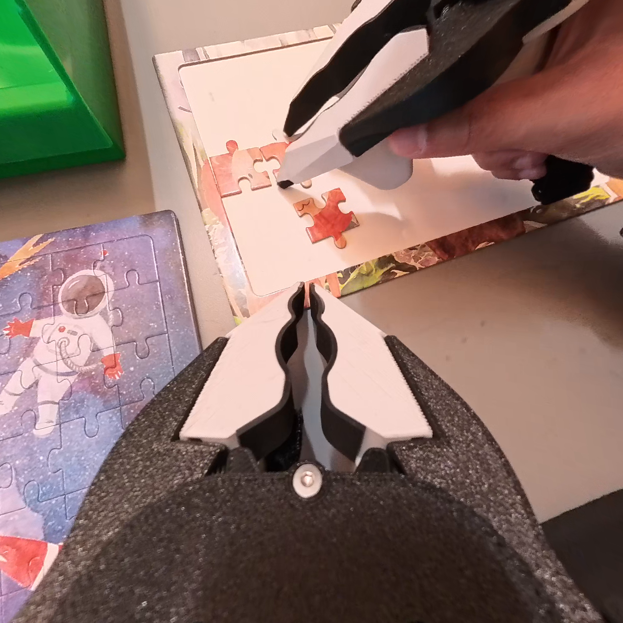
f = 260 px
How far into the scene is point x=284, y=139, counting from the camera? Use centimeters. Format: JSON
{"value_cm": 18.2}

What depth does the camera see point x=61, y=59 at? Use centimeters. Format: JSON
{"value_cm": 11.1}

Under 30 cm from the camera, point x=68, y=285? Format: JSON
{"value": true}

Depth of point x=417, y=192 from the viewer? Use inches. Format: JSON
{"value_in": 7.0}

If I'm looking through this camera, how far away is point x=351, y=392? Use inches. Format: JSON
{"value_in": 2.9}

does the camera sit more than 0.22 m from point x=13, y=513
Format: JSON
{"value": false}

